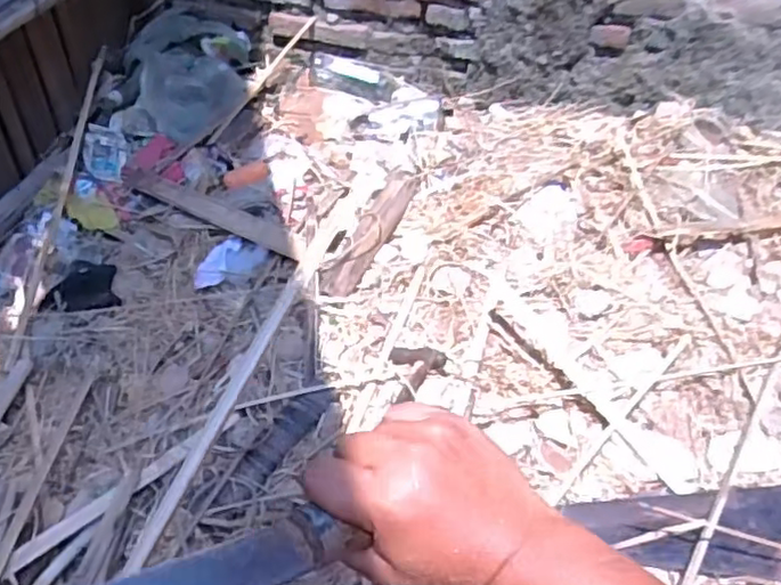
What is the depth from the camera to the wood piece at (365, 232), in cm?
113.8
